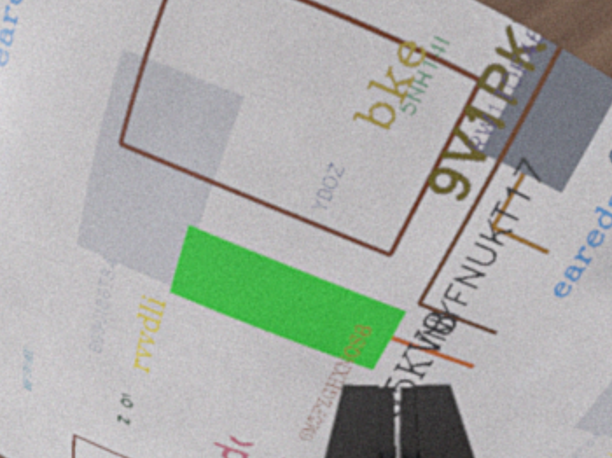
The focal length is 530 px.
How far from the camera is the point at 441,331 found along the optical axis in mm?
133

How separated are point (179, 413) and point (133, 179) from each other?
75 mm

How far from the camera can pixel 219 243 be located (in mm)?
130

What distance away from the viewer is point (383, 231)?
0.123 metres

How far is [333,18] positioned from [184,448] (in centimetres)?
13.8

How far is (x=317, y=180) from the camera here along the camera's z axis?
12.0 cm

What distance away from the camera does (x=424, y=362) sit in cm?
13.8

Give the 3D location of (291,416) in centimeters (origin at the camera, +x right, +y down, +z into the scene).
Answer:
(-0.5, 5.6, 15.1)

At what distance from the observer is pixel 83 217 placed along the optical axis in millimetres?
132

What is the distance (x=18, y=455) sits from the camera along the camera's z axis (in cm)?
18.0

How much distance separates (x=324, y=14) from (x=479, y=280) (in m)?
0.073

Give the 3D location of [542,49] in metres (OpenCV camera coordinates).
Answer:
(0.050, -0.039, 0.102)

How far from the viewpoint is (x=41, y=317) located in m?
0.148

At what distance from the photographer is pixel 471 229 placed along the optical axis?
4.74 inches

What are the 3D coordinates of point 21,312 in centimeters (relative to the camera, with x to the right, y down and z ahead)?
(-8.9, 2.5, 14.8)
